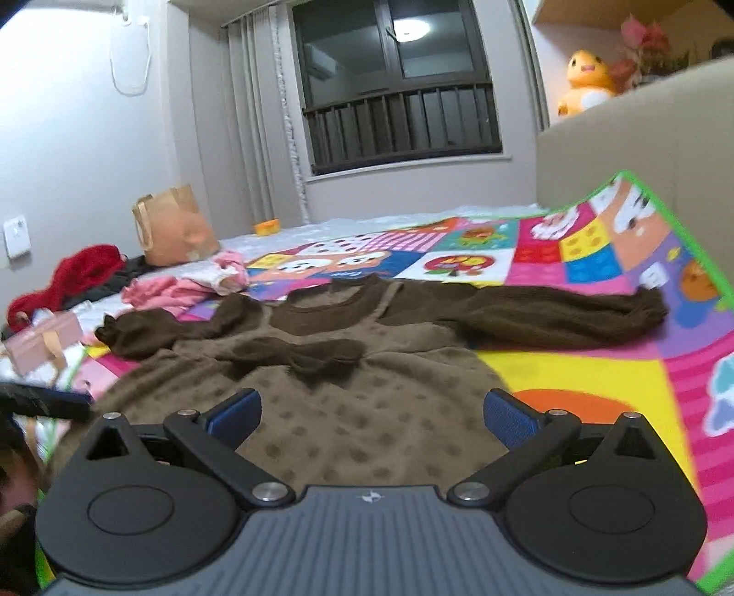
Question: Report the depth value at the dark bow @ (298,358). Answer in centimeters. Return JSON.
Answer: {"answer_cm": 31.3}

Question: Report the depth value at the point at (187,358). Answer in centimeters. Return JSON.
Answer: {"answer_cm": 34.7}

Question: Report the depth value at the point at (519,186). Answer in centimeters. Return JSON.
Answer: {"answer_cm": 203.8}

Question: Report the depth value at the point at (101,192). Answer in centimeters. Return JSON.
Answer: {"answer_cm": 132.7}

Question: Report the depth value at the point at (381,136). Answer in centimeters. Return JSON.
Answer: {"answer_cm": 230.7}

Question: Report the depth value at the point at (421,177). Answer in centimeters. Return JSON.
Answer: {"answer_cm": 223.9}

